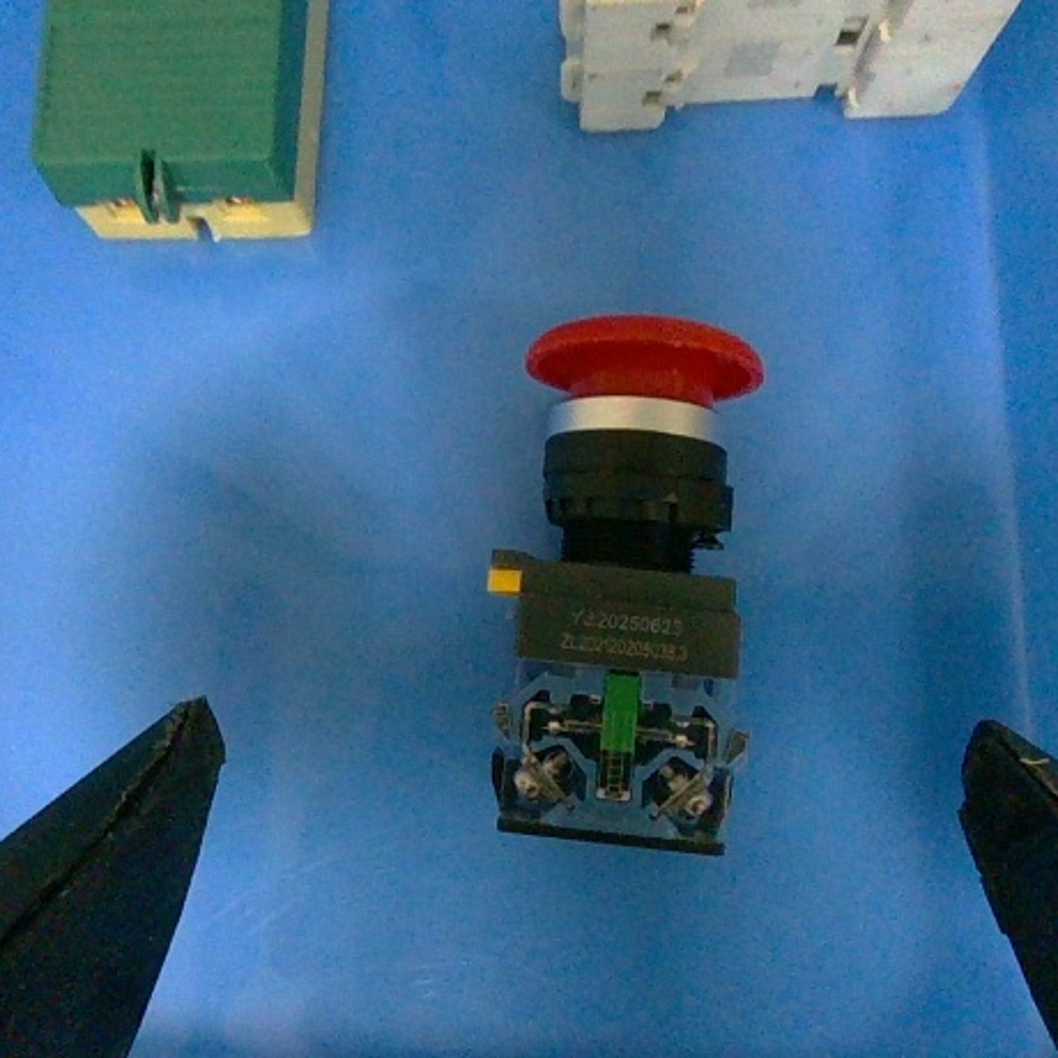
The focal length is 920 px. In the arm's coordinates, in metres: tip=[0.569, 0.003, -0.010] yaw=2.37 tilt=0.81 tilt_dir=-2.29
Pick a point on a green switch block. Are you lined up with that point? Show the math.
Green switch block: pixel (182, 93)
Going straight down, the gripper lands at: (562, 729)
Gap right in the picture ≈ -0.064 m
Gap up in the picture ≈ 0.105 m
Picture right, in the arm's axes = (cos(yaw), sin(yaw)) = (cos(2.37), sin(2.37)) = (-0.717, 0.697)
Picture up, in the arm's axes = (-sin(yaw), cos(yaw)) = (-0.697, -0.717)
Move = gap right · picture right + gap up · picture up = -0.064 · (-0.717, 0.697) + 0.105 · (-0.697, -0.717) = (-0.027, -0.120) m
Goal = tip + move = (0.569, 0.003) + (-0.027, -0.120) = (0.542, -0.117) m
Distance to move = √((-0.027)² + (-0.120)²) = 0.123 m
Lined up (within 0.02 m)? 0.123 ≥ 0.02, so no
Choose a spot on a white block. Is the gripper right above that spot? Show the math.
White block: pixel (792, 35)
Going straight down, the gripper lands at: (562, 729)
Gap right in the picture ≈ 0.041 m
Gap up in the picture ≈ 0.120 m
Picture right, in the arm's axes = (cos(yaw), sin(yaw)) = (cos(2.37), sin(2.37)) = (-0.717, 0.697)
Picture up, in the arm's axes = (-sin(yaw), cos(yaw)) = (-0.697, -0.717)
Move = gap right · picture right + gap up · picture up = 0.041 · (-0.717, 0.697) + 0.120 · (-0.697, -0.717) = (-0.113, -0.057) m
Goal = tip + move = (0.569, 0.003) + (-0.113, -0.057) = (0.456, -0.054) m
Distance to move = √((-0.113)² + (-0.057)²) = 0.127 m
Lined up (within 0.02 m)? 0.127 ≥ 0.02, so no
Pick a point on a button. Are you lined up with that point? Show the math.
Button: pixel (631, 576)
Going straight down, the gripper lands at: (562, 729)
Gap right in the picture ≈ 0.009 m
Gap up in the picture ≈ 0.022 m
Picture right, in the arm's axes = (cos(yaw), sin(yaw)) = (cos(2.37), sin(2.37)) = (-0.717, 0.697)
Picture up, in the arm's axes = (-sin(yaw), cos(yaw)) = (-0.697, -0.717)
Move = gap right · picture right + gap up · picture up = 0.009 · (-0.717, 0.697) + 0.022 · (-0.697, -0.717) = (-0.022, -0.010) m
Goal = tip + move = (0.569, 0.003) + (-0.022, -0.010) = (0.547, -0.007) m
Distance to move = √((-0.022)² + (-0.010)²) = 0.024 m
Lined up (within 0.02 m)? 0.024 ≥ 0.02, so no
